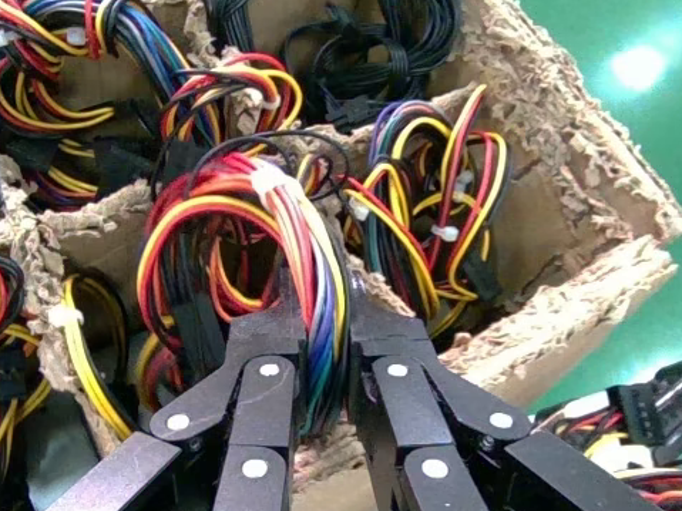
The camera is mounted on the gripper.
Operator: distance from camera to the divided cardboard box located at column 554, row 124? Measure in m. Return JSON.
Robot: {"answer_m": 0.246}
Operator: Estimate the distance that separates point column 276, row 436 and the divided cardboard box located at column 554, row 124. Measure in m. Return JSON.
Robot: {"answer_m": 0.194}
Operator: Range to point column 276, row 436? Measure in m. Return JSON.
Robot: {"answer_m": 0.092}
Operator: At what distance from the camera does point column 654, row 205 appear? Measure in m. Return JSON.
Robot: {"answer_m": 0.229}
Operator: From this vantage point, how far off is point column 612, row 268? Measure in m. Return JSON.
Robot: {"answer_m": 0.216}
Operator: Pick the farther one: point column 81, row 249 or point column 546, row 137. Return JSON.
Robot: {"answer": "point column 546, row 137"}
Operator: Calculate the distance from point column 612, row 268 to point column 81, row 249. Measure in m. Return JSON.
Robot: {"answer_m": 0.174}
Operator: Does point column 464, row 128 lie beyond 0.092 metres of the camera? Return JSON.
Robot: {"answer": true}
